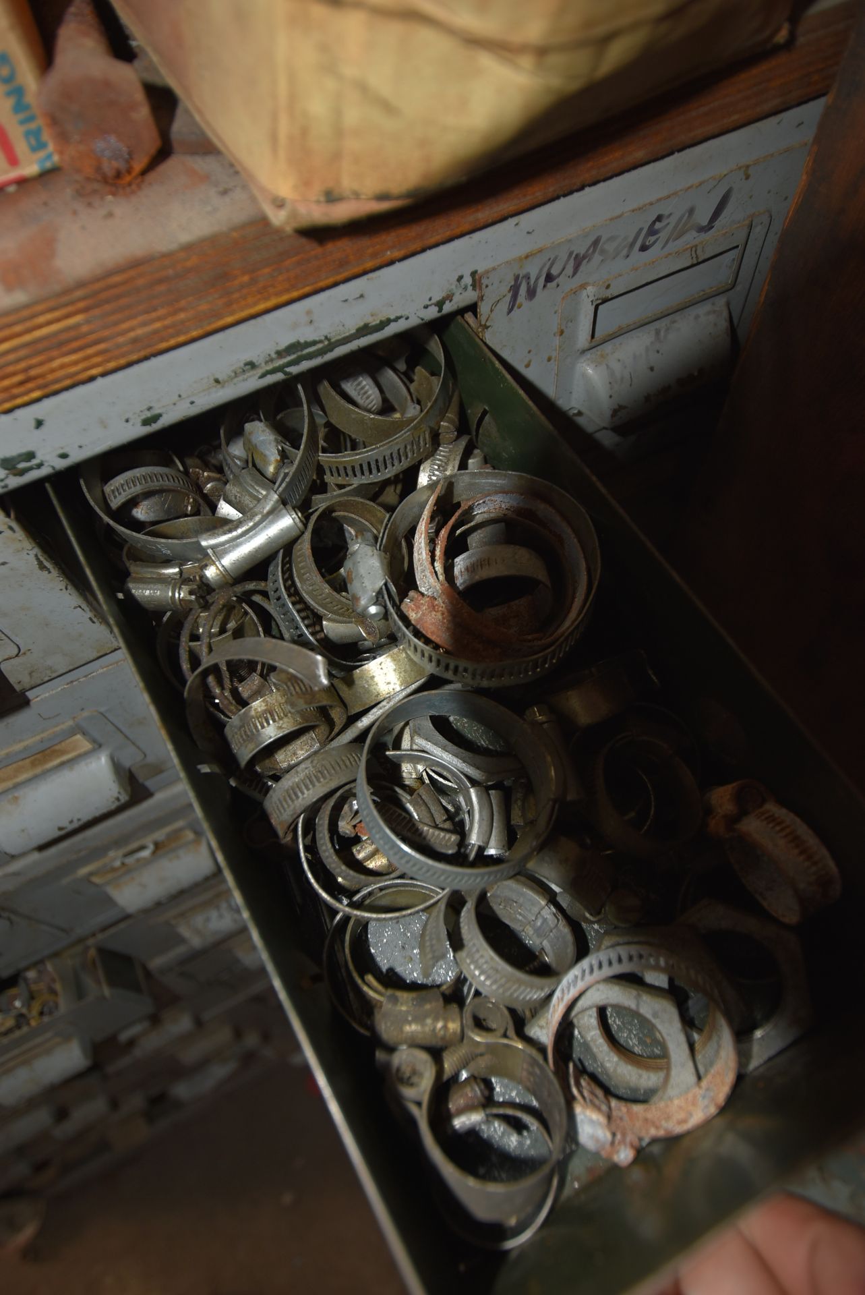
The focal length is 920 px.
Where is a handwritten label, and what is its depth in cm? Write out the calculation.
Pixel: (615, 247)
Edges: (512, 289), (729, 204)
Size in the image = √((729 − 512)² + (289 − 204)²) = 233 px
True size ≈ 6.2 cm
Depth = focal length × true size ÷ size in the image = 920 × 6.2 ÷ 233 = 24.5 cm
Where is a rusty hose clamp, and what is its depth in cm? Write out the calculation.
Pixel: (433, 583)
Edges: (472, 684), (500, 471)
Size in the image = √((500 − 472)² + (684 − 471)²) = 215 px
True size ≈ 5.1 cm
Depth = focal length × true size ÷ size in the image = 920 × 5.1 ÷ 215 = 21.8 cm
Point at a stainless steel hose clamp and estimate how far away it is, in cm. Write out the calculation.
Pixel: (516, 741)
Edges: (454, 889), (469, 695)
Size in the image = √((469 − 454)² + (889 − 695)²) = 195 px
True size ≈ 4.4 cm
Depth = focal length × true size ÷ size in the image = 920 × 4.4 ÷ 195 = 20.8 cm
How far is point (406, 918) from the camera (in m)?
0.224
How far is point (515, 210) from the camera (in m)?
0.217
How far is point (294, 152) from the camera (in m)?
0.170
